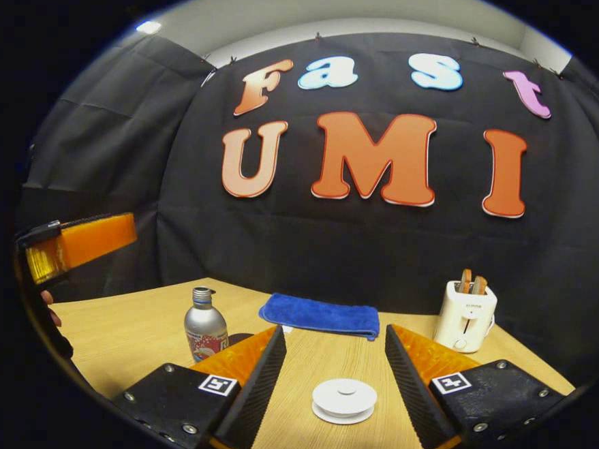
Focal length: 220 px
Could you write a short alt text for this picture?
Gripper's view of a tabletop beneath colorful wall letters
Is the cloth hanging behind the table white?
No, it's black.
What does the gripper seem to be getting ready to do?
It seems to be about to handle one of the items laid out on the table, perhaps the round white object between its jaws.
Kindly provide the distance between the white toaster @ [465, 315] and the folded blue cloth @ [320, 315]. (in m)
Approximately 0.379 m
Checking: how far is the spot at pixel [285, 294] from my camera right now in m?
Approximately 0.705 m
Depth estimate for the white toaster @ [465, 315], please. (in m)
Approximately 0.295 m
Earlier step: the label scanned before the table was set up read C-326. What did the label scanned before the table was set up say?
The label read C-326.
